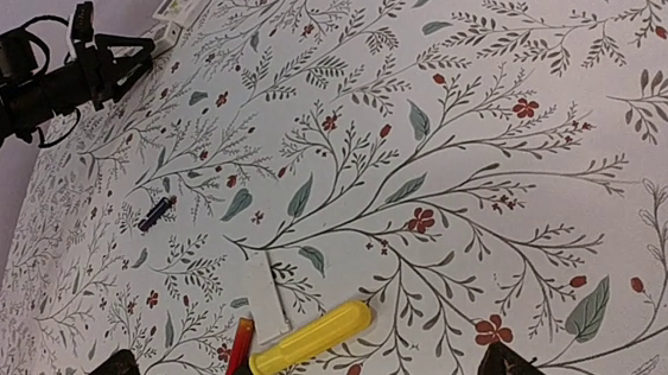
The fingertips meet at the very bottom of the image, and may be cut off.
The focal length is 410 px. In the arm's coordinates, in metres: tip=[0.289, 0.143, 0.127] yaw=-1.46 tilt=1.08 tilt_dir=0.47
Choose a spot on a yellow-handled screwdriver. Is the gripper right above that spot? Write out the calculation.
Yellow-handled screwdriver: pixel (348, 319)
Spot straight below the gripper: (442, 368)
Gap right in the picture ≈ -0.045 m
Gap up in the picture ≈ 0.031 m
Picture right, in the arm's axes = (cos(yaw), sin(yaw)) = (cos(-1.46), sin(-1.46)) = (0.111, -0.994)
Picture up, in the arm's axes = (-sin(yaw), cos(yaw)) = (0.994, 0.111)
Move = gap right × picture right + gap up × picture up = -0.045 × (0.111, -0.994) + 0.031 × (0.994, 0.111) = (0.026, 0.048) m
New position = tip + move = (0.289, 0.143) + (0.026, 0.048) = (0.315, 0.191) m
Distance to move = √(0.026² + 0.048²) = 0.055 m
Lined up (within 0.02 m)? 0.055 ≥ 0.02, so no
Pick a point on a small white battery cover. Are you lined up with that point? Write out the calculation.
Small white battery cover: pixel (267, 310)
Spot straight below the gripper: (442, 368)
Gap right in the picture ≈ -0.111 m
Gap up in the picture ≈ 0.047 m
Picture right, in the arm's axes = (cos(yaw), sin(yaw)) = (cos(-1.46), sin(-1.46)) = (0.111, -0.994)
Picture up, in the arm's axes = (-sin(yaw), cos(yaw)) = (0.994, 0.111)
Move = gap right × picture right + gap up × picture up = -0.111 × (0.111, -0.994) + 0.047 × (0.994, 0.111) = (0.034, 0.116) m
New position = tip + move = (0.289, 0.143) + (0.034, 0.116) = (0.323, 0.259) m
Distance to move = √(0.034² + 0.116²) = 0.121 m
Lined up (within 0.02 m)? 0.121 ≥ 0.02, so no
